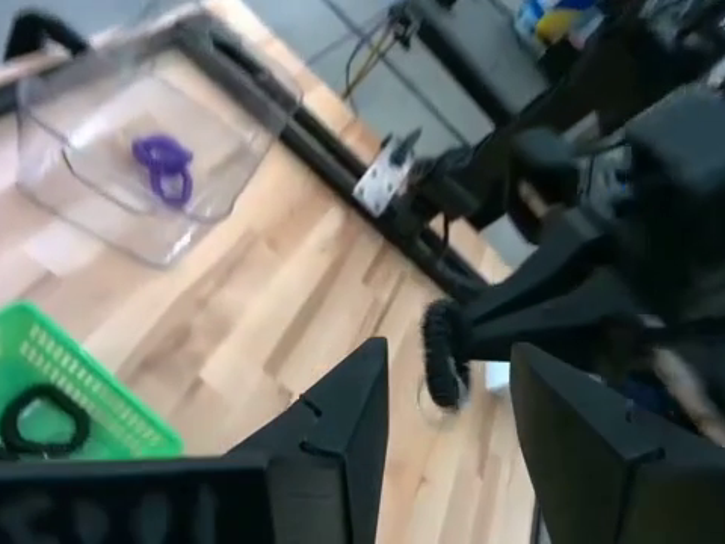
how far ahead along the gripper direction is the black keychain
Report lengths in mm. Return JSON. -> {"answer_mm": 72}
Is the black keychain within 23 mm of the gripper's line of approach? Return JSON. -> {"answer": false}
